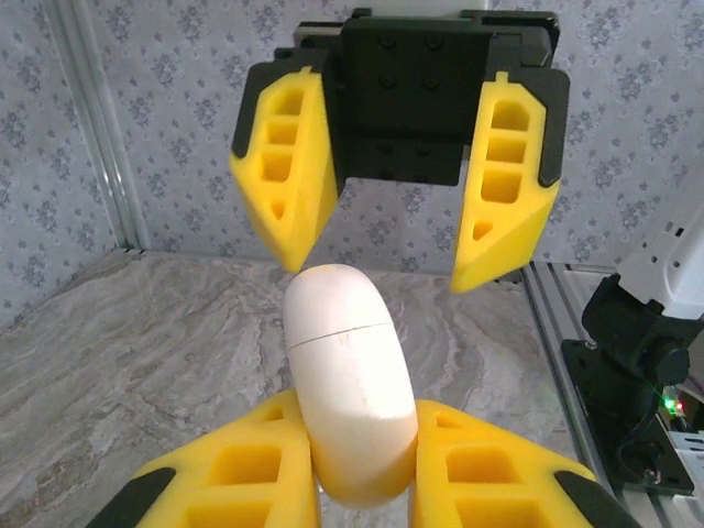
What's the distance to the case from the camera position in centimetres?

7.0 centimetres

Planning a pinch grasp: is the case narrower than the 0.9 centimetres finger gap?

No

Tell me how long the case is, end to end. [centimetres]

4.3 centimetres

